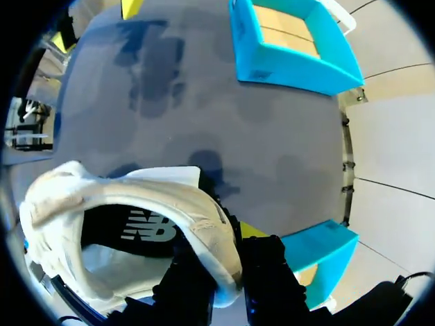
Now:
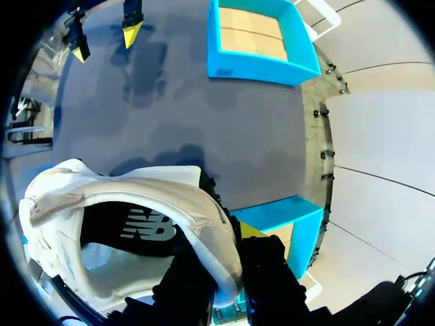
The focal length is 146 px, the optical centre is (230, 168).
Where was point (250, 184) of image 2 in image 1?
[285, 212]
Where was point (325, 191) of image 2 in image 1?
[344, 204]
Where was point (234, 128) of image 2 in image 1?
[270, 145]
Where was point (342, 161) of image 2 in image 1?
[362, 173]
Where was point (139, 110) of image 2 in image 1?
[149, 120]
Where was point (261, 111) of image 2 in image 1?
[299, 124]
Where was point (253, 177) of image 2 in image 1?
[289, 203]
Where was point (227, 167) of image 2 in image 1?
[261, 193]
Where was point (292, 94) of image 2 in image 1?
[329, 105]
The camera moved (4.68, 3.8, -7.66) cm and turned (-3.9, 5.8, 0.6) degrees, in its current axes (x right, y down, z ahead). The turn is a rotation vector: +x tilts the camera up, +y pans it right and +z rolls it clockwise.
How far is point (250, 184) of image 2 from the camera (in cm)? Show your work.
Same point in image 1: (285, 212)
Lens distortion: too large to triangulate
Depth ≈ 44.9 cm
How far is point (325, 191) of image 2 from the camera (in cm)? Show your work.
Same point in image 1: (344, 204)
Lens distortion: too large to triangulate
Depth ≈ 166.6 cm
